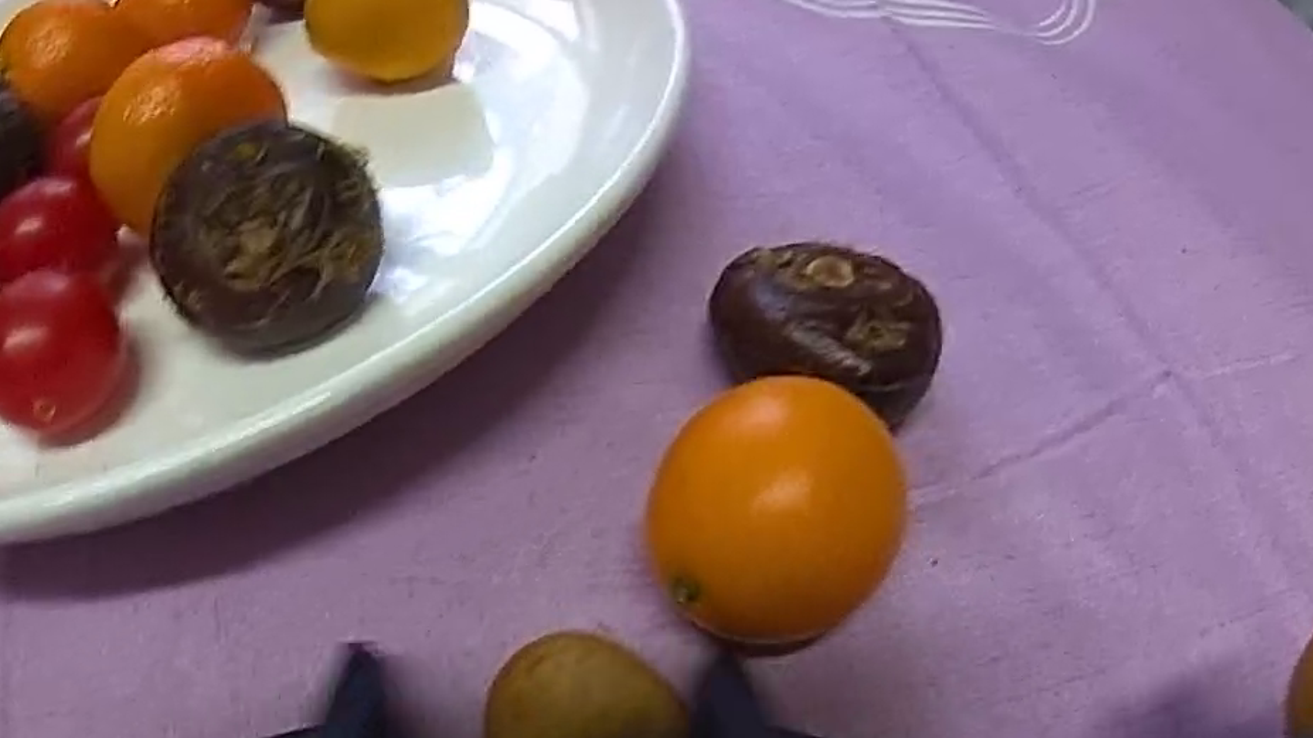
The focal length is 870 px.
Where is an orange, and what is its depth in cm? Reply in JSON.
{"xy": [776, 509], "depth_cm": 10.9}
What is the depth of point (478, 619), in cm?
13.4
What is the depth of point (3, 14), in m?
0.232
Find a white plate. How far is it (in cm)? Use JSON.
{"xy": [500, 170], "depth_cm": 18.6}
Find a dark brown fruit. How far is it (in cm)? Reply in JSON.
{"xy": [816, 310], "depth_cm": 14.3}
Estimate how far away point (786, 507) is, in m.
0.109
